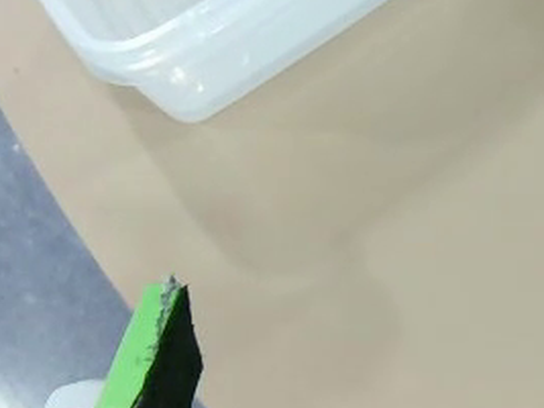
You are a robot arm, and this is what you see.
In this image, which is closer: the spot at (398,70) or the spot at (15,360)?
the spot at (398,70)
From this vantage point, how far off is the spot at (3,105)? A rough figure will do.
470 millimeters
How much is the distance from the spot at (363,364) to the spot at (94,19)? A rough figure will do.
248 millimeters
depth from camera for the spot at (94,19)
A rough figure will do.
423 millimeters
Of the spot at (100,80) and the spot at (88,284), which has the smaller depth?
the spot at (100,80)
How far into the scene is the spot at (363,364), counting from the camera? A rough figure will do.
375 millimeters
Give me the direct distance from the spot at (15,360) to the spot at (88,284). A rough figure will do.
219 millimeters
